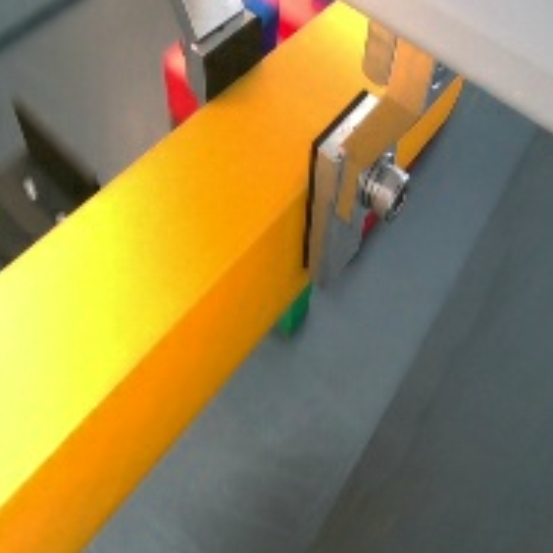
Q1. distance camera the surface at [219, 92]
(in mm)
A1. ~146 millimeters

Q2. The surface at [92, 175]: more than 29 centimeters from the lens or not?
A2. yes

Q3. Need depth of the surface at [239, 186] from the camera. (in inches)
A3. ~5.0 inches

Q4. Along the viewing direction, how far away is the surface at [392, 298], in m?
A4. ~0.411 meters

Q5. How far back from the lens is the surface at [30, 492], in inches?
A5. ~3.5 inches

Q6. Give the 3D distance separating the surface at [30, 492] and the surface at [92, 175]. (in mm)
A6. ~329 millimeters

